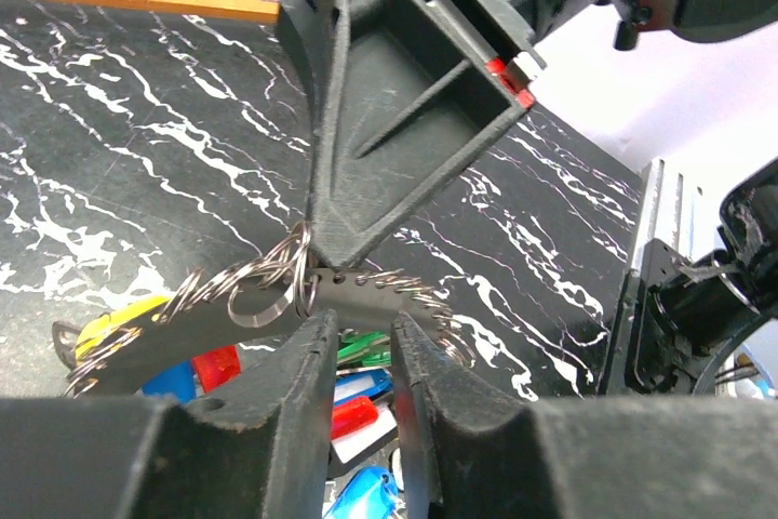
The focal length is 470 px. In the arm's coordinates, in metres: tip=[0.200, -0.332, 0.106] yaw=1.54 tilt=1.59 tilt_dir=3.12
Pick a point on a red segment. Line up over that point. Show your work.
Red segment: pixel (217, 364)
Spot straight below the gripper: (284, 424)
Offset right in the image ≈ -0.038 m
Offset up in the image ≈ -0.002 m
Image right, in the arm's axes = (cos(yaw), sin(yaw)) = (cos(1.54), sin(1.54)) = (0.031, 1.000)
Image up, in the arm's axes = (-sin(yaw), cos(yaw)) = (-1.000, 0.031)
Move = offset right × image right + offset up × image up = -0.038 × (0.031, 1.000) + (-0.002) × (-1.000, 0.031) = (0.001, -0.038) m
New position = tip + move = (0.200, -0.332) + (0.001, -0.038) = (0.201, -0.370) m
Distance to move = √(0.001² + (-0.038)²) = 0.038 m
Lined up to begin with (within 0.02 m)? 0.038 ≥ 0.02, so no
